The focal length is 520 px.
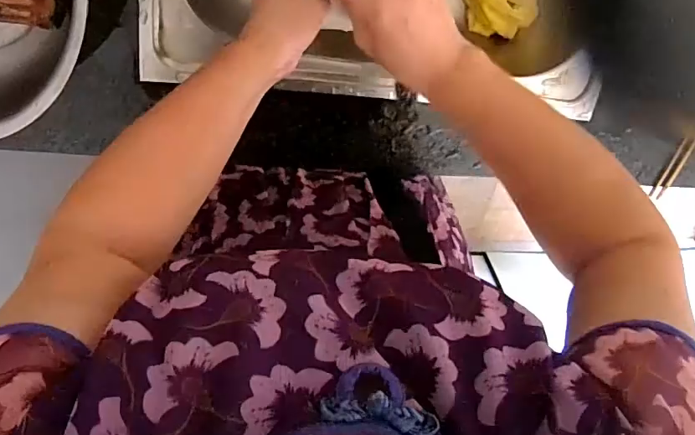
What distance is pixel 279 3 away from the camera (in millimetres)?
361

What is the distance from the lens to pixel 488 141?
0.36m

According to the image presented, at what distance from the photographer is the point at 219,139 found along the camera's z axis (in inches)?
14.87

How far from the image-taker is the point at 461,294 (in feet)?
0.91

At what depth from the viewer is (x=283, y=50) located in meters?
0.38

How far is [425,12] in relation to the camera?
0.35 metres
